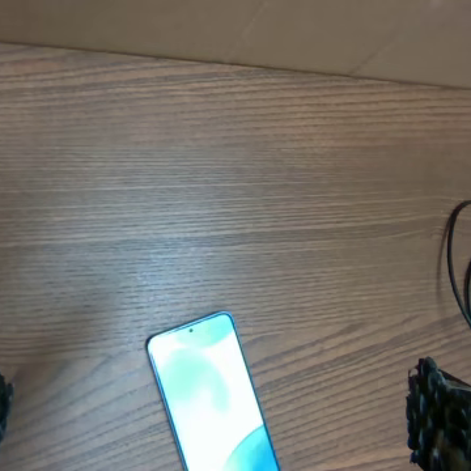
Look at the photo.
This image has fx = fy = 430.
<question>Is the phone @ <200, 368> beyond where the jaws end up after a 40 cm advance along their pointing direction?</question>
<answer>no</answer>
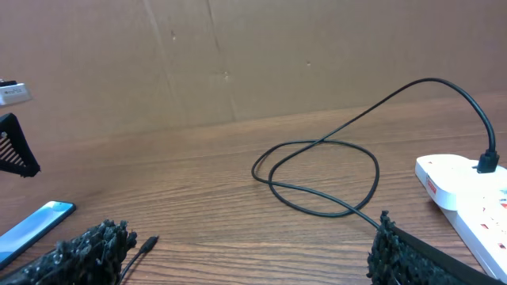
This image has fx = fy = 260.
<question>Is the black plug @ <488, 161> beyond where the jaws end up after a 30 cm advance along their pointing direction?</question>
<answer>no</answer>
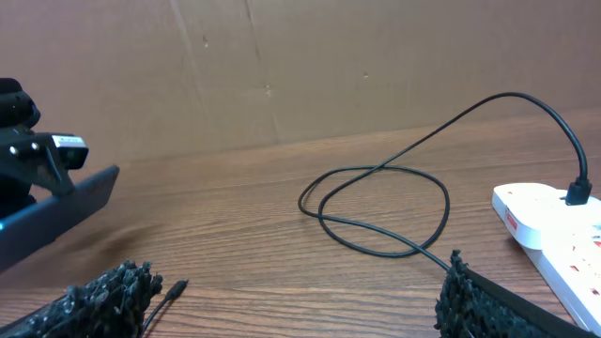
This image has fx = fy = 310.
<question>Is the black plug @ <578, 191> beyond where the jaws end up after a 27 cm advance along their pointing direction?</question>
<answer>no</answer>
